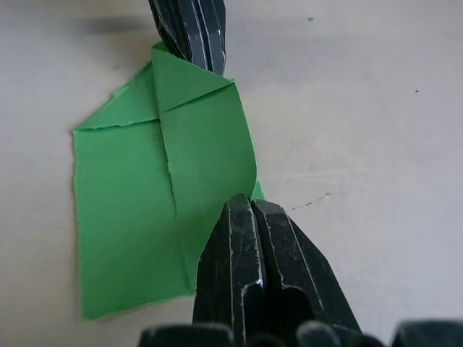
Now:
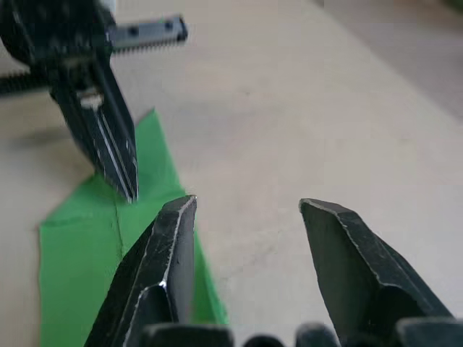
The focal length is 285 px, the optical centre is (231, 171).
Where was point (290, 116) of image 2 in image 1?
[352, 69]
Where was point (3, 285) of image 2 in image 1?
[33, 192]
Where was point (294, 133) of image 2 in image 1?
[355, 87]
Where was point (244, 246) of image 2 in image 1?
[291, 195]
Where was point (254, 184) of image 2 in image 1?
[306, 133]
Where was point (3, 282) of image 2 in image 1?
[33, 188]
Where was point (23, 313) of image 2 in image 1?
[52, 223]
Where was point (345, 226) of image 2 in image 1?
on the gripper
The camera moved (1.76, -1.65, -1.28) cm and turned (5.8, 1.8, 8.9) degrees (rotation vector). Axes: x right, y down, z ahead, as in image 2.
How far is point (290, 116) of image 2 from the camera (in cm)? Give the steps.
Match in image 1: (352, 69)
Lens distortion: small
Without the rotation = (352, 69) rotated by (-5.8, -1.8, -8.9) degrees = (324, 86)
Shift in x = 324 - 290 = 34 px
Pixels from centre = 324 - 231 = 93 px
Depth = (focal length · move right - pixels from centre · move ahead) / shift = (285 · 1.76 - 93 · (-1.28)) / 34 = (501.6 - (-119.04)) / 34 = 620.64 / 34 = 18.3 cm
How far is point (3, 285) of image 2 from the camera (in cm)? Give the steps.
Match in image 1: (33, 192)
Lens distortion: small
Without the rotation = (33, 192) rotated by (-5.8, -1.8, -8.9) degrees = (24, 255)
Shift in y = 255 - 285 = -30 px
Pixels from centre = 255 - 171 = 84 px
Depth = (focal length · move down - pixels from centre · move ahead) / shift = (285 · (-1.65) - 84 · (-1.28)) / (-30) = (-470.25 - (-107.52)) / (-30) = -362.73 / (-30) = 12.1 cm
